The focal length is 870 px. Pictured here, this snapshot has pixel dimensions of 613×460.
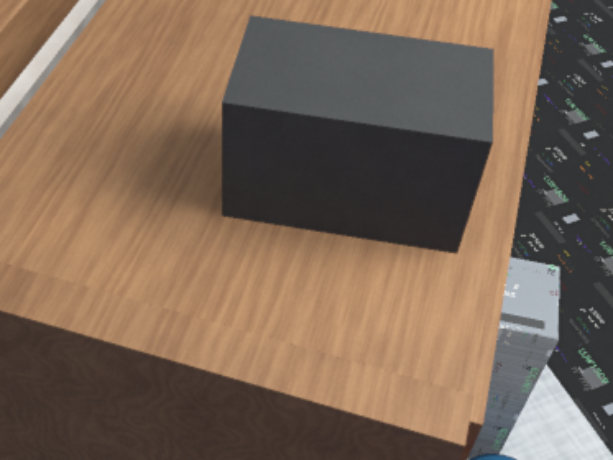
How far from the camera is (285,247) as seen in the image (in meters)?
0.254

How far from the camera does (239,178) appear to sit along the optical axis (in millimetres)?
247

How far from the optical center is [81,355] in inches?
9.34

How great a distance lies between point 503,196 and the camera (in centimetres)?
27.5
